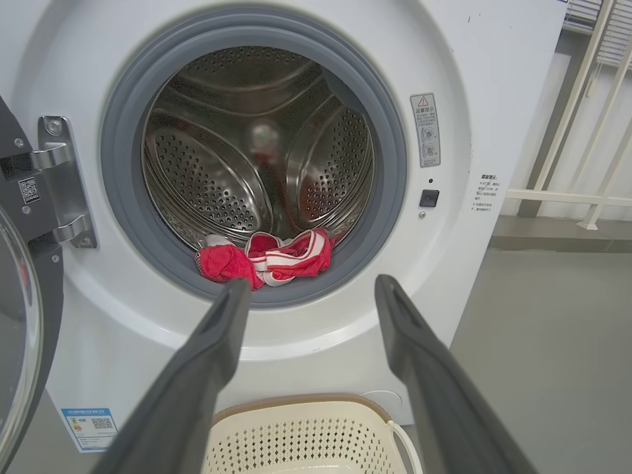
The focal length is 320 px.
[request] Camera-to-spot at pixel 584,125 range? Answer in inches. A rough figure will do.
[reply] About 55 inches.
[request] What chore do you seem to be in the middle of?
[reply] Loading or unloading laundry
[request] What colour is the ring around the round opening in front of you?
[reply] Grey
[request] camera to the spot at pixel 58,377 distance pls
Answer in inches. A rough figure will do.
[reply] About 17 inches.
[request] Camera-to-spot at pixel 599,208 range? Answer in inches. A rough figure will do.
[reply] About 58 inches.
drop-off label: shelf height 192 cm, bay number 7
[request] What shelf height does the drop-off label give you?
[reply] The drop-off label gives a shelf height of 192 cm.
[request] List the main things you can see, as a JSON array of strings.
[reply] ["washing machine", "open door", "metal drum", "red and white fabric", "cream basket", "door hinge", "stickers", "white railing", "gripper fingers"]
